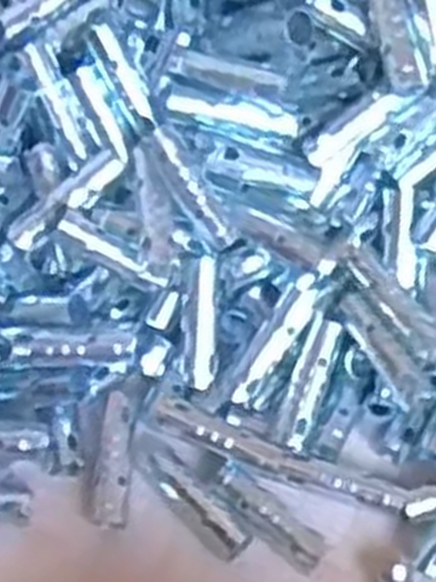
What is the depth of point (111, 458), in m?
0.318
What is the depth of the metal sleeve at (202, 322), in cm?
32.6
